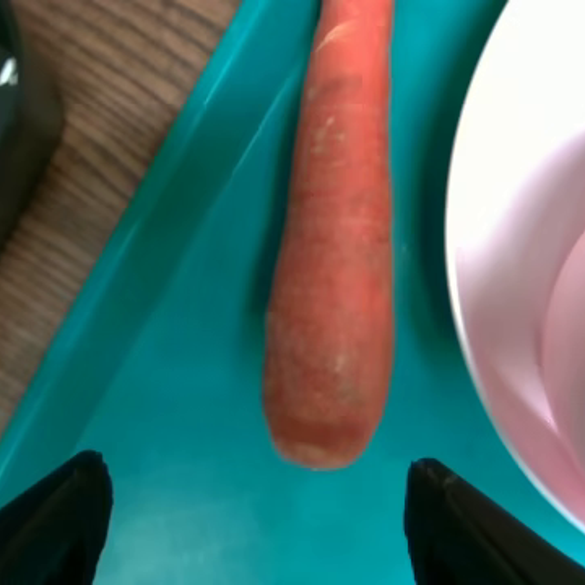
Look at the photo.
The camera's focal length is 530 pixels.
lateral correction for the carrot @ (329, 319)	right
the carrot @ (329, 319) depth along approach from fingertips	2.9 centimeters
